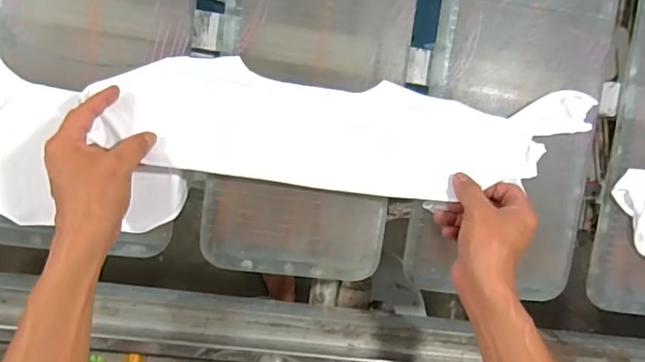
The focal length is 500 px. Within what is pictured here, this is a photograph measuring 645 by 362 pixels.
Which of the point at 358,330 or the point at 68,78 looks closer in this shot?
the point at 68,78

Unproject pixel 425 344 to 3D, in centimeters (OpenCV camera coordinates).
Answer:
(11.9, 18.9, 57.4)

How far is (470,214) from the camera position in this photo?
48.9 cm

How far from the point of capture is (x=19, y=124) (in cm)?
50.1

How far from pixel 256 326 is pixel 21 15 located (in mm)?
397

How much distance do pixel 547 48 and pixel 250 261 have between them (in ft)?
1.321

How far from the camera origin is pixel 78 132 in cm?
43.8

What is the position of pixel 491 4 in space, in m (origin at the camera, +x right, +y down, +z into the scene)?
(0.183, -0.191, 0.541)

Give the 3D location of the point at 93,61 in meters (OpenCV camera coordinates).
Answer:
(-0.231, -0.121, 0.504)

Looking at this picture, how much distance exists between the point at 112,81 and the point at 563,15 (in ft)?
1.584

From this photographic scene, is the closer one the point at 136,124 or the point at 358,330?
the point at 136,124

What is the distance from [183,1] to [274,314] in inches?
13.55

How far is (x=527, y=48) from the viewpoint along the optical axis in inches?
21.61

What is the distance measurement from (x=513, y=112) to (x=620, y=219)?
0.182 metres

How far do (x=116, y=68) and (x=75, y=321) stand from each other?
25.3cm

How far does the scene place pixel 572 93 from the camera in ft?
1.811

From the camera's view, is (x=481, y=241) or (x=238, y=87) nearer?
(x=481, y=241)

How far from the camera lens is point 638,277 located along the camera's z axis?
0.581 meters

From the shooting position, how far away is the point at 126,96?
0.497 meters

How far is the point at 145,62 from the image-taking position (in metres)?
0.512

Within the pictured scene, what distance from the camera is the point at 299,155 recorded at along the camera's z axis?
538mm
